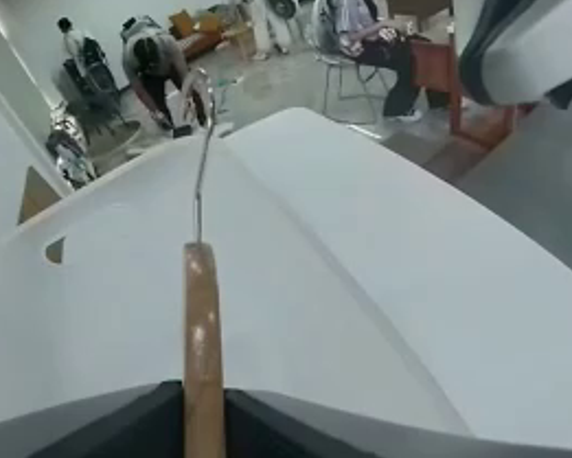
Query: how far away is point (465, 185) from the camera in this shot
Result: 5.3 feet
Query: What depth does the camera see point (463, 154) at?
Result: 6.1 feet
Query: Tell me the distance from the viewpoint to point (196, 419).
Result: 0.3 feet
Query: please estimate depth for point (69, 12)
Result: 13.2 feet
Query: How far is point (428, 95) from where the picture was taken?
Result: 7.5 feet
